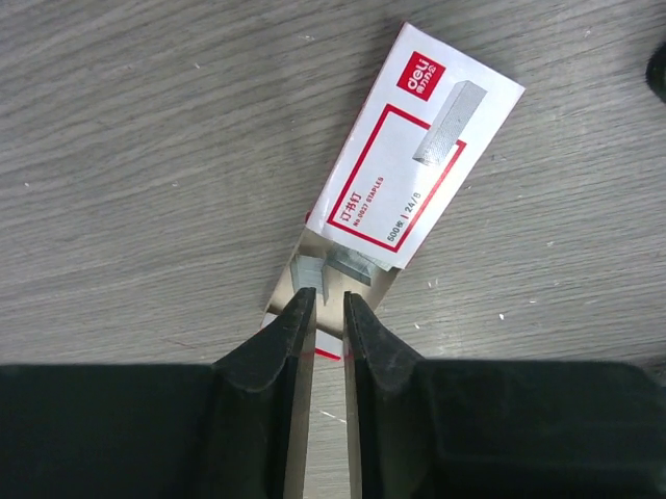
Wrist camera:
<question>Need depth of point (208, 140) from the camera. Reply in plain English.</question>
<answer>Roughly 139 mm.</answer>
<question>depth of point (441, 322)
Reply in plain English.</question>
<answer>Maybe 172 mm.</answer>
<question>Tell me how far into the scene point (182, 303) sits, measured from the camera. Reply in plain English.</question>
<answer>That's 178 mm.</answer>
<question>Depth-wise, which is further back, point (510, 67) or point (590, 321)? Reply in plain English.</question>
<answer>Point (590, 321) is further away.</answer>
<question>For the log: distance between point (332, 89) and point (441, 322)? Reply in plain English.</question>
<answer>About 103 mm apart.</answer>
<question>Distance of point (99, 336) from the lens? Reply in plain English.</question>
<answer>194 mm, roughly.</answer>
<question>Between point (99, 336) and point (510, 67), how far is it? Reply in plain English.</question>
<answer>Somewhere around 204 mm.</answer>
